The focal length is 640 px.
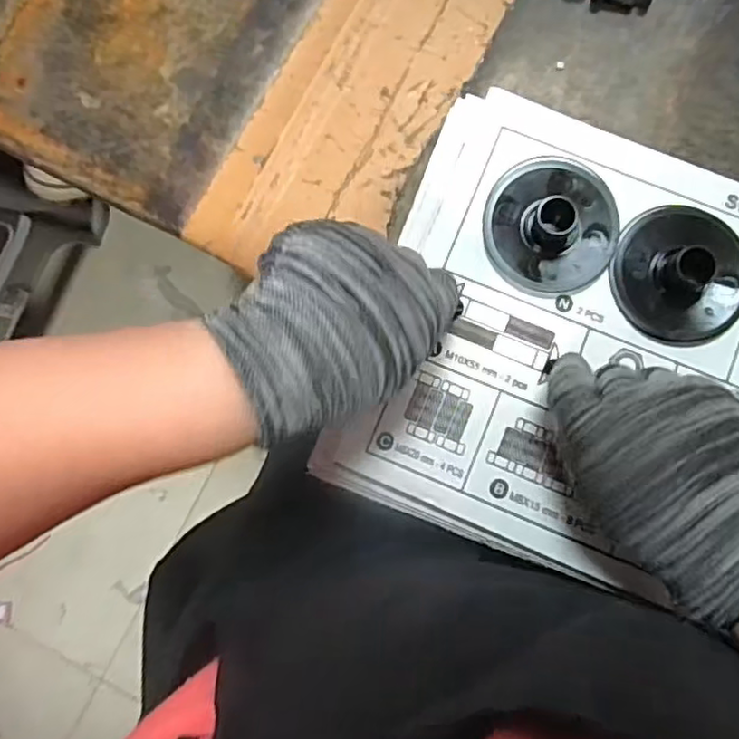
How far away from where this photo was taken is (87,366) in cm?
24.0

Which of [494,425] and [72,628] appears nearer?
[494,425]

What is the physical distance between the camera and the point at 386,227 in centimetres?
36.2

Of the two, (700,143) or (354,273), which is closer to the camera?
(354,273)

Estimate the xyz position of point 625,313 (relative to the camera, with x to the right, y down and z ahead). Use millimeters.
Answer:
(137, -30, 326)

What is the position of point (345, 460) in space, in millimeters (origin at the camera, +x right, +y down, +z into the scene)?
(-11, 46, 347)

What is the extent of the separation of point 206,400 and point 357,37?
0.253m

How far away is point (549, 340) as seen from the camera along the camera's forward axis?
1.088ft

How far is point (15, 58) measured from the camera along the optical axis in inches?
16.05

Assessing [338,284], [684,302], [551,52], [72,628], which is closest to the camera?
[338,284]

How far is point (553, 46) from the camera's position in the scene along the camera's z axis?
0.353 metres

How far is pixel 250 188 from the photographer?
1.234 ft

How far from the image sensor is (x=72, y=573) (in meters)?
1.216

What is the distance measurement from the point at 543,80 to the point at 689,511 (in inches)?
9.94

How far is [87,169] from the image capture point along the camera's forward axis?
394 millimetres

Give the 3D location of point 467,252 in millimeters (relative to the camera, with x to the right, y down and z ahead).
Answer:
(54, -65, 339)

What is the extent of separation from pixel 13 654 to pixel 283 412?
3.916ft

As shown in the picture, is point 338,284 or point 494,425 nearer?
point 338,284

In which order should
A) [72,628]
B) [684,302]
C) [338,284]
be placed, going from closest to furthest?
[338,284], [684,302], [72,628]

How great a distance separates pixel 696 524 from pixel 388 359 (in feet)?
0.452

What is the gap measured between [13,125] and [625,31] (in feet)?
1.227

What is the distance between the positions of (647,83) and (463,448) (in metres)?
0.239

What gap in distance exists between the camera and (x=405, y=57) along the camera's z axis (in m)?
0.369
